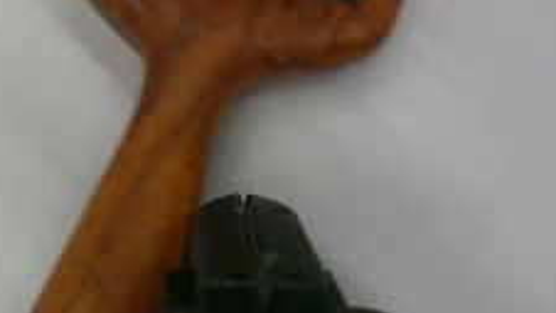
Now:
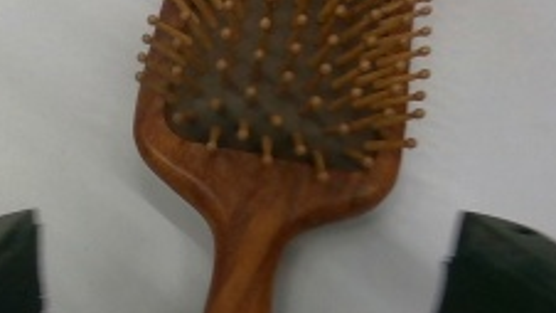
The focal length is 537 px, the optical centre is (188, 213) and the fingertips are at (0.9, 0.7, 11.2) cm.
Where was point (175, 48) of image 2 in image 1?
out of view
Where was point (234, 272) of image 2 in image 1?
[162, 101]
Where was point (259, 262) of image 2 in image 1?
[198, 93]
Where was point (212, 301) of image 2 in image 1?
[129, 135]
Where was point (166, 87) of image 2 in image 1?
out of view
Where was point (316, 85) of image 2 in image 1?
out of view
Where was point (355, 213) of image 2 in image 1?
[335, 62]
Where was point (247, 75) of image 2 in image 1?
out of view
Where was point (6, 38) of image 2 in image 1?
out of view
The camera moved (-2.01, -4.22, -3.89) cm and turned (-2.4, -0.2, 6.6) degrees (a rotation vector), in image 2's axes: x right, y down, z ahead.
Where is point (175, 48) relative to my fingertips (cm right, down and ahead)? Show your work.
Match in image 1: out of view, so can't triangulate
Estimated depth ≈ 15.3 cm
Right of the camera = (x - centre x) · depth / focal length = (175 - 188) · 15.3 / 537 = -0.4 cm
Down from the camera = (y - centre y) · depth / focal length = (48 - 213) · 15.3 / 537 = -4.7 cm
From the fingertips = (right, down, depth) - fingertips = (-0.4, -4.7, 15.3) - (0.9, 0.7, 11.2) = (-1.3, -5.4, 4.1) cm
Would closing now pinch that exact spot? no
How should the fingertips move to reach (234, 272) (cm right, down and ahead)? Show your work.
Match in image 1: (162, 101)
Lens distortion: small
Corrected for the turn = (162, 101) rotated by (2.4, 0.2, -6.6) degrees = (150, 81)
Disparity in y = 81 - 272 = -191 px
Pixels from centre = 81 - 213 = -132 px
Depth = (focal length · move down - pixels from centre · move ahead) / disparity = (537 · (-4.22) - (-132) · (-3.89)) / (-191) = (-2266.14 - 513.48) / (-191) = -2779.62 / (-191) = 14.6 cm
Right of the camera = (x - centre x) · depth / focal length = (234 - 188) · 14.6 / 537 = 1.3 cm
Down from the camera = (y - centre y) · depth / focal length = (272 - 213) · 14.6 / 537 = 1.6 cm
From the fingertips = (right, down, depth) - fingertips = (1.3, 1.6, 14.6) - (0.9, 0.7, 11.2) = (0.4, 0.9, 3.4) cm
Would closing now pinch that exact spot? no
